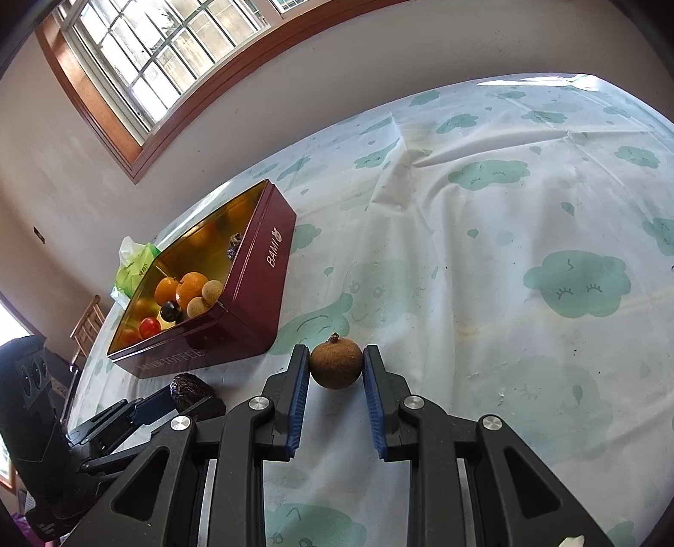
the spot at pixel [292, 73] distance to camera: 19.2 in
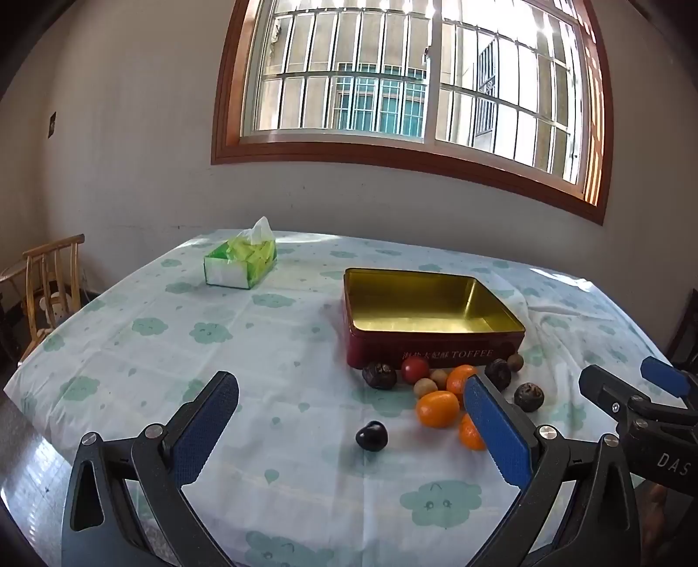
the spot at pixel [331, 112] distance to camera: 34.7 in
